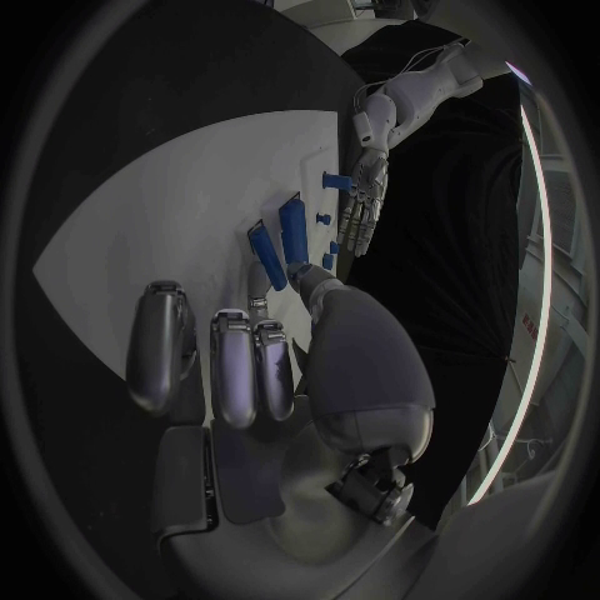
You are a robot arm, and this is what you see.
How far off is point [213, 264] from whoever took this picture? Report lengths in centimetres. Round it.
Answer:
11 centimeters
Let me know the depth of point [275, 234]. Report lengths in centimetres. Round it.
Answer:
15 centimeters
What's the z-distance of point [268, 261] from the camera? Report lengths in centimetres. Round it.
Answer:
13 centimeters
Point [321, 245] is it farther from camera than point [273, 163]? Yes or no?
Answer:
yes
Is point [256, 203] further away from the camera than point [151, 208]? Yes or no?
Answer:
yes
How far apart are point [213, 264] and point [268, 261] in real space, point to point? Report lengths in centimetres. Round it.
Answer:
4 centimeters
